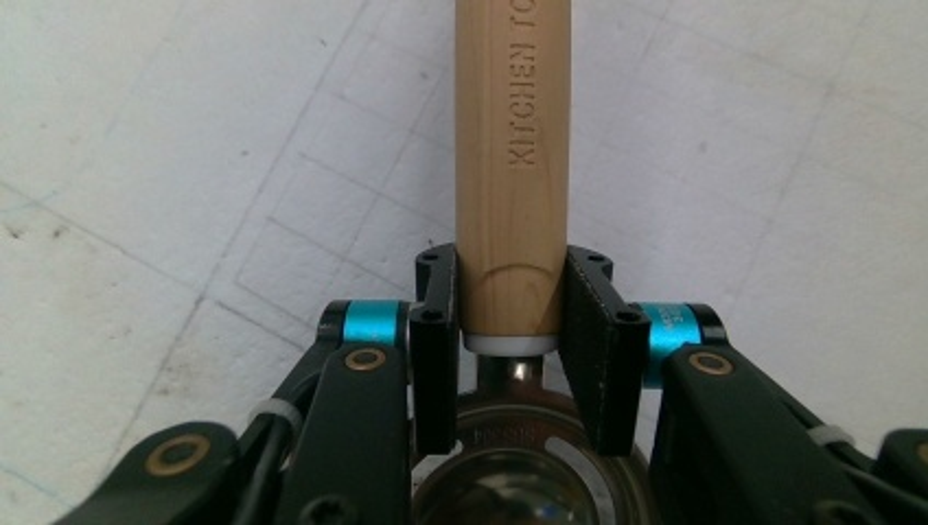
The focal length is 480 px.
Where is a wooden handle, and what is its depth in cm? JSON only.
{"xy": [513, 31], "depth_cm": 8.5}
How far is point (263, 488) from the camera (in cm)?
5.4
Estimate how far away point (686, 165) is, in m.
0.12
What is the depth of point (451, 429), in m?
0.08
